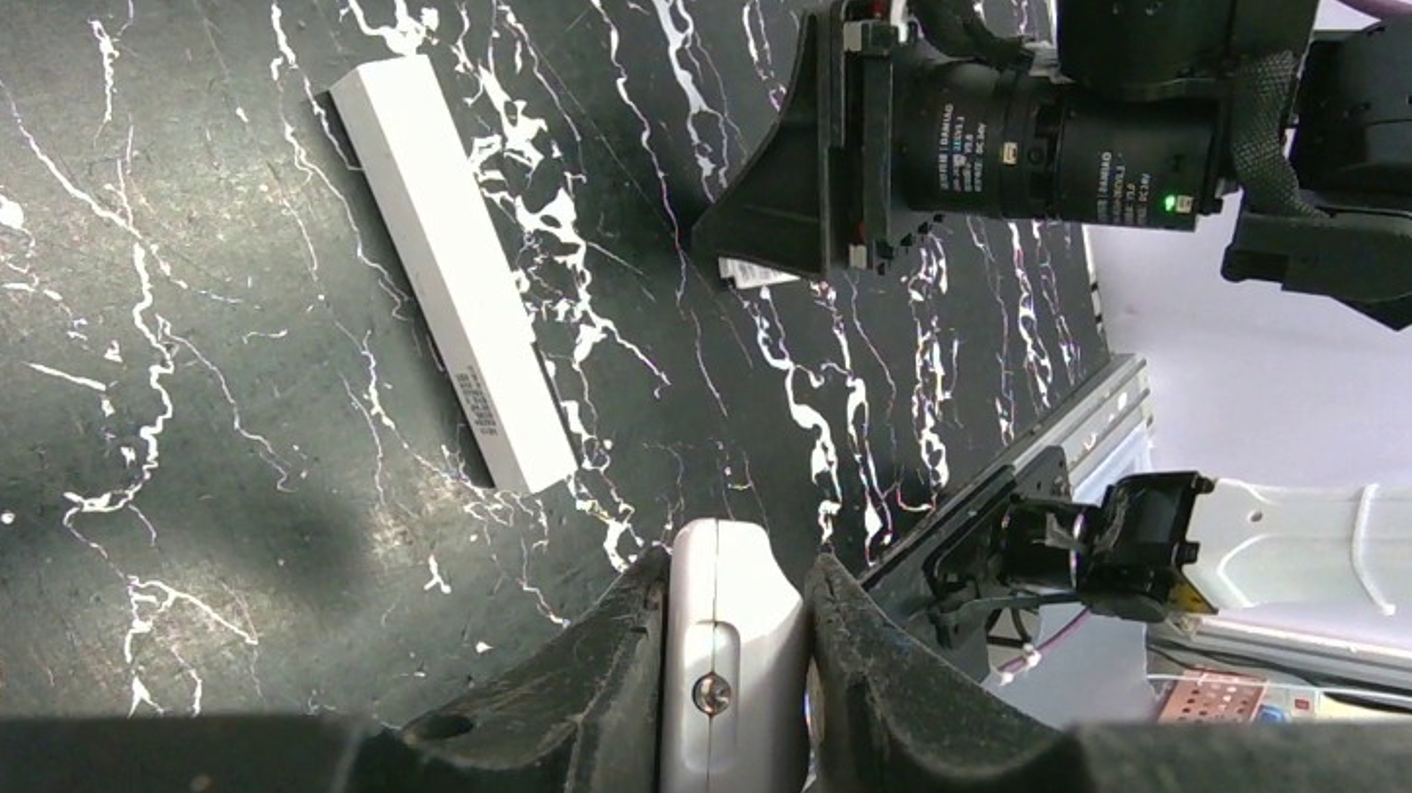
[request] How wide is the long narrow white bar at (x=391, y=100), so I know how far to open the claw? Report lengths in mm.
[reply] Somewhere near 32 mm.
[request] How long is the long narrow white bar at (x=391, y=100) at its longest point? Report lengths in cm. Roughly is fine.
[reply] Looks like 15 cm.
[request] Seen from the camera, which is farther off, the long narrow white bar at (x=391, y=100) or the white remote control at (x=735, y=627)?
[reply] The long narrow white bar.
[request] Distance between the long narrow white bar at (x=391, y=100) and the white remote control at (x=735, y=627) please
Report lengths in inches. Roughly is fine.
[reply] Around 9 in, point to point.
